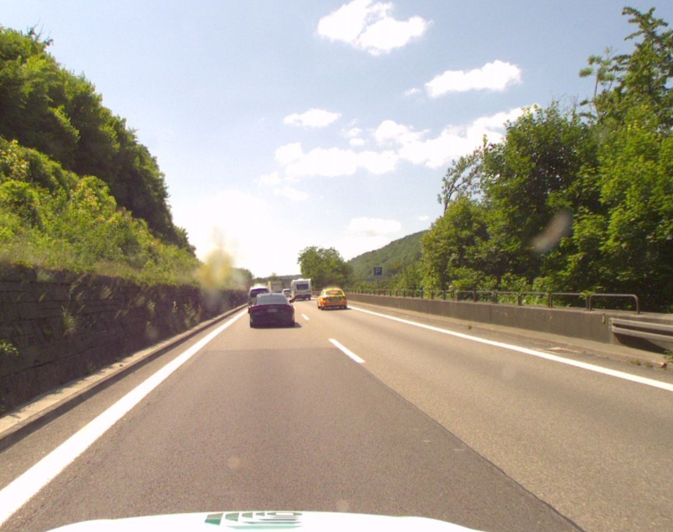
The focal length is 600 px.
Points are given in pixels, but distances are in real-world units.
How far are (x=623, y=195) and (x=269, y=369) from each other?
15355 millimetres

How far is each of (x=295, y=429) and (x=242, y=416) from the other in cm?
91

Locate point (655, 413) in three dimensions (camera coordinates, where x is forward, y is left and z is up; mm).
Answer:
(7718, -3676, -1734)

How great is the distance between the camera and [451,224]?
126ft

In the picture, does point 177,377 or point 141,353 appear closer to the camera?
point 177,377

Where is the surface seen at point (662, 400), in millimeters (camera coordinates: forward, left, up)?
(8575, -4162, -1761)

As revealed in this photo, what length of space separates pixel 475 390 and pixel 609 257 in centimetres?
1436

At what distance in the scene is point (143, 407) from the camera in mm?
7636

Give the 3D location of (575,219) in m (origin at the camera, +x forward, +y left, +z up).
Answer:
(23.81, -8.50, 1.65)

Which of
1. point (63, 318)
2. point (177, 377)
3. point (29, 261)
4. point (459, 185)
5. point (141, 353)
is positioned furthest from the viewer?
point (459, 185)

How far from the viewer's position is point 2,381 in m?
6.72

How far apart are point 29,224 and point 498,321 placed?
14779 mm

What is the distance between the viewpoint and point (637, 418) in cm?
734

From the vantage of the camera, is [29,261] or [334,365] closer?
[29,261]

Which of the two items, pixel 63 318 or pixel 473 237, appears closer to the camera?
pixel 63 318

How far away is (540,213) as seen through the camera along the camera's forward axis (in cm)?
2461

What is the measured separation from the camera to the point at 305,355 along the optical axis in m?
14.0

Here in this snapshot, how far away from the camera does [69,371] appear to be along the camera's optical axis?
914 cm

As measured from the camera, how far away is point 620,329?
13679 mm

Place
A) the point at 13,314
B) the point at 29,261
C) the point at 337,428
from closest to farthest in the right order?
1. the point at 337,428
2. the point at 13,314
3. the point at 29,261

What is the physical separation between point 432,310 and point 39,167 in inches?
722

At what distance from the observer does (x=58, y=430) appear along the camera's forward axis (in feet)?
20.4

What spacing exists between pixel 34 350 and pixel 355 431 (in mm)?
4858
